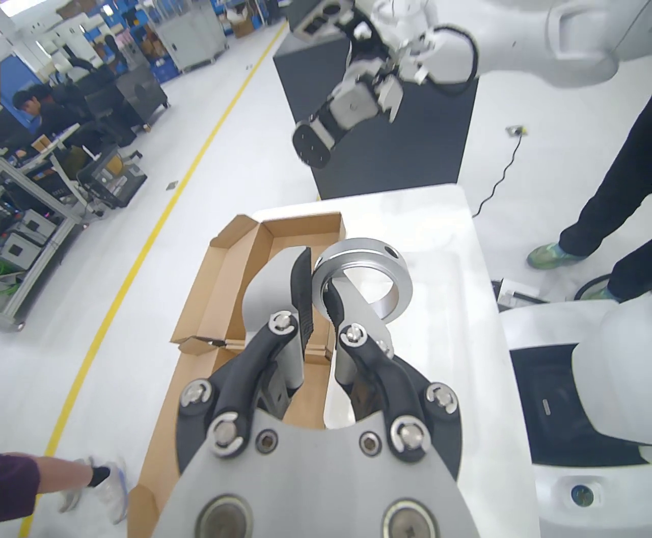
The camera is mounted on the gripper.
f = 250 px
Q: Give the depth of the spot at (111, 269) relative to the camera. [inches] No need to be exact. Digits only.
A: 77
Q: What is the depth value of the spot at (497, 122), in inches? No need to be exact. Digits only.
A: 68
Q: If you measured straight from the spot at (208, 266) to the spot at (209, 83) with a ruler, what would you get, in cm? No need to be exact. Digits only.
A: 481
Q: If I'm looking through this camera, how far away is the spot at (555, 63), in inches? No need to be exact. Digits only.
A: 13
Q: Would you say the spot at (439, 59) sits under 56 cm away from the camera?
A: Yes
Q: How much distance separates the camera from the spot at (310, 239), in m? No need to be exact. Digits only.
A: 0.64
